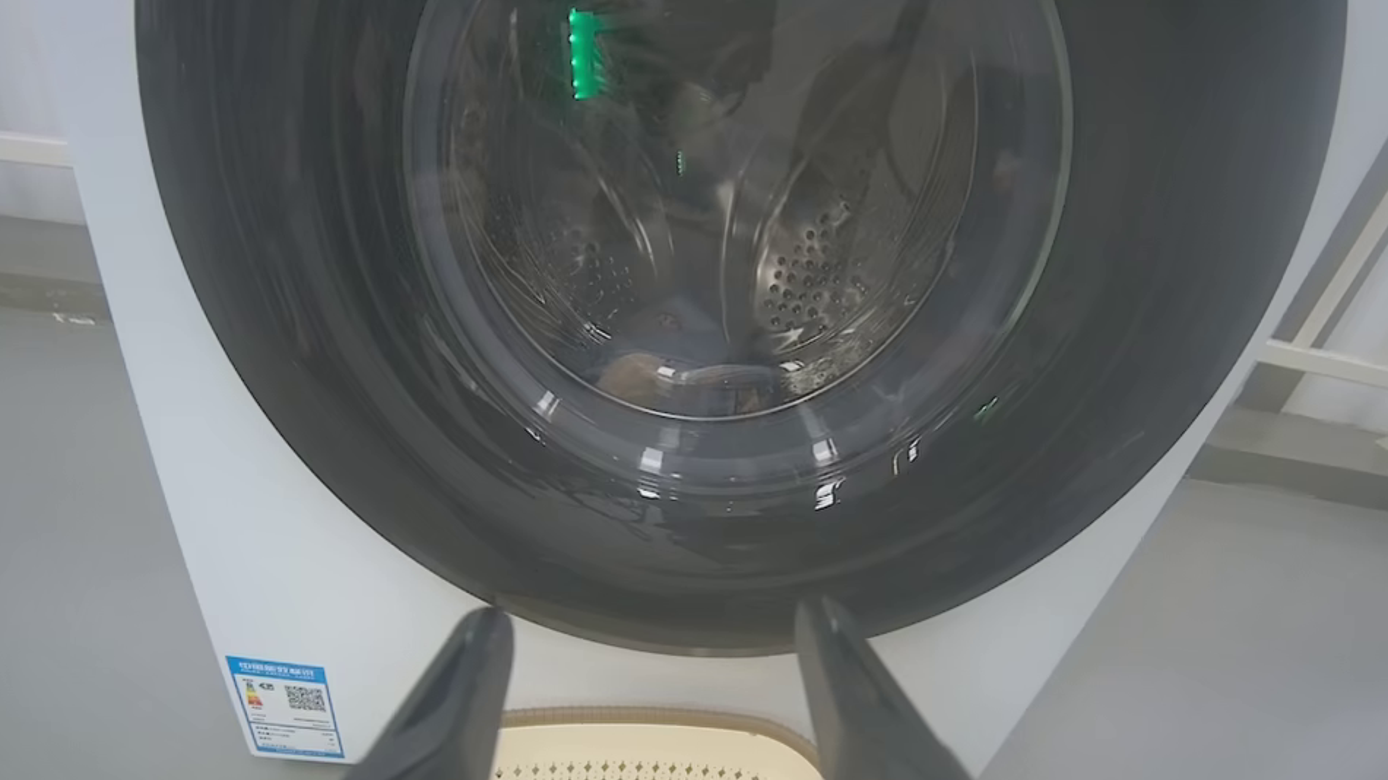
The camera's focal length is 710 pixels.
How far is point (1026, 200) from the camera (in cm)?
30.0
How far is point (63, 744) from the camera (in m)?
0.520
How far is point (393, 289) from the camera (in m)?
0.319
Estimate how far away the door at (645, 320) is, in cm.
29.8
